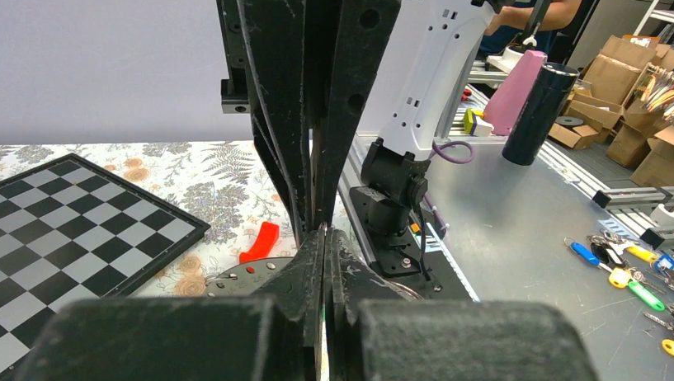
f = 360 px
**What's the camera's distance to pixel column 481, row 24 in meters?**
About 0.398 m

**Find the depth of pixel column 377, row 147. Measure in meters.**
About 0.472 m

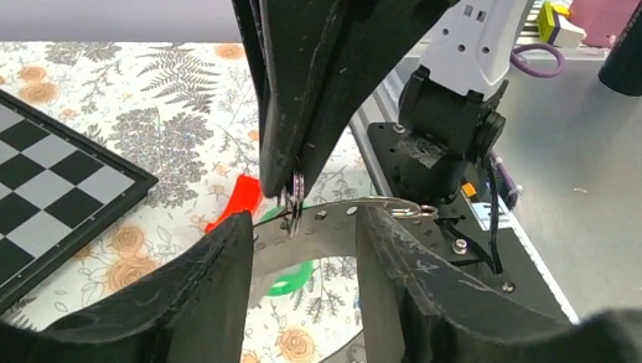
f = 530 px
**What's the camera's distance to pixel column 501, row 76 in meters?**
About 0.410 m

**Find the depth of pixel column 517, row 276. Measure in meters.**
About 0.492 m

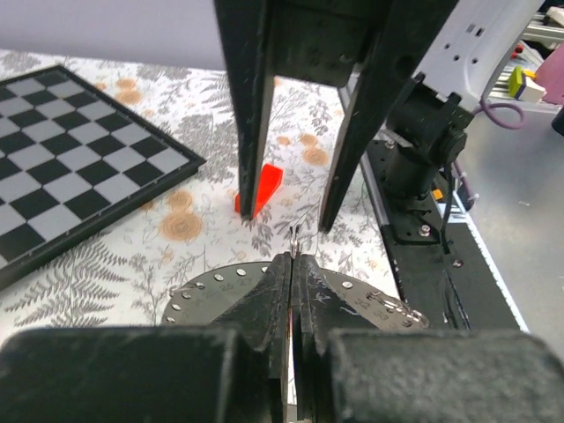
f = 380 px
**What's the camera's distance to pixel column 435, row 264 in meters?**
About 0.432 m

**Find the depth of pixel column 81, row 33. Measure in meters.**
About 0.657 m

